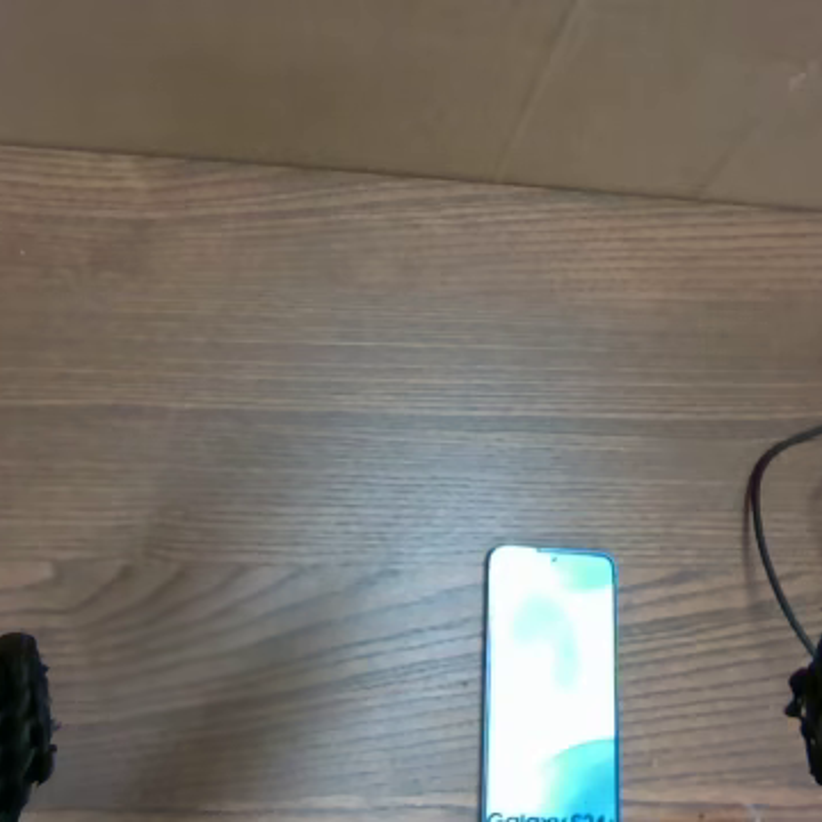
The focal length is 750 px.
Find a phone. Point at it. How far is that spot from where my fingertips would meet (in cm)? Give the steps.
Where the fingertips would meet: at (398, 675), depth ≈ 9.5 cm
Phone: at (549, 752), depth ≈ 40.3 cm
Forward = object depth − fingertip depth = 40.3 − 9.5 = 30.8 cm
Right of the fingertips ≈ 7.9 cm
Down from the fingertips ≈ 15.1 cm
Total distance = √(forward² + right² + down²) = √(30.8² + 7.9² + 15.1²) = 35.2 cm
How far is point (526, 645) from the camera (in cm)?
41.6
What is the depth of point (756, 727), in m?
0.431
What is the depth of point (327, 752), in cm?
39.4
